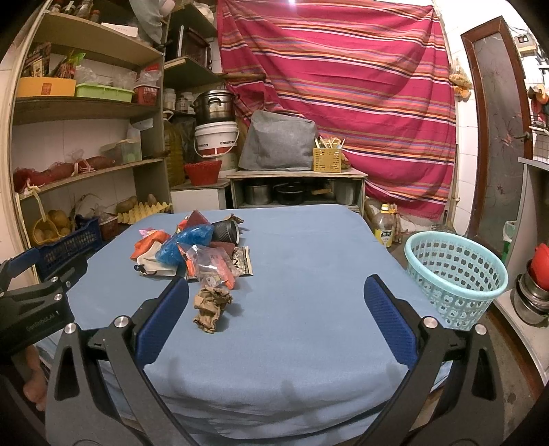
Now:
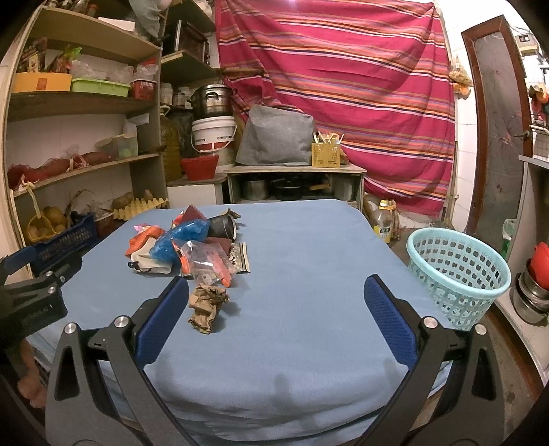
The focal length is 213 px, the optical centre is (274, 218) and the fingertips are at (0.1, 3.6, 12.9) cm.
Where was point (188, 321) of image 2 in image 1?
[193, 321]
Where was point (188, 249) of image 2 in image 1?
[194, 253]
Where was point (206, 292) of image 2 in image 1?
[211, 294]
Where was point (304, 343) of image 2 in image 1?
[305, 342]
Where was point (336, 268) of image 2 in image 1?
[337, 270]
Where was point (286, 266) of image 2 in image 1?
[288, 268]
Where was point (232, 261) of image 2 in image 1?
[236, 265]
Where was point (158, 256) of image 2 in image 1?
[164, 259]
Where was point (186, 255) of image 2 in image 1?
[192, 259]
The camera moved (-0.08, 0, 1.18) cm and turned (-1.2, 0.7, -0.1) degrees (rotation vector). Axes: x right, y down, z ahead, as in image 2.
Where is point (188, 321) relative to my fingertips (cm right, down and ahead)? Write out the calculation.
In image 1: (193, 321)
Lens distortion: too large to triangulate
Depth by eye ≈ 21.8 cm
Right of the camera ≈ -10.2 cm
Down from the camera ≈ 12.4 cm
From the fingertips = (right, down, depth) - fingertips = (-10.2, 12.4, 21.8) - (0.1, 3.6, 12.9) = (-10.3, 8.8, 8.9) cm
Between the fingers? no
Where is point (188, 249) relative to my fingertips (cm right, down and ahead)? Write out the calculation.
In image 1: (194, 253)
Lens distortion: small
With the camera's turn undone = (194, 253) rotated by (1.2, -0.7, 0.1) degrees = (191, 248)
Parallax in x = 191 - 188 = 3 px, too small to triangulate
Depth by eye ≈ 26.0 cm
Right of the camera ≈ -11.1 cm
Down from the camera ≈ 4.0 cm
From the fingertips = (right, down, depth) - fingertips = (-11.1, 4.0, 26.0) - (0.1, 3.6, 12.9) = (-11.2, 0.4, 13.1) cm
Between the fingers? no
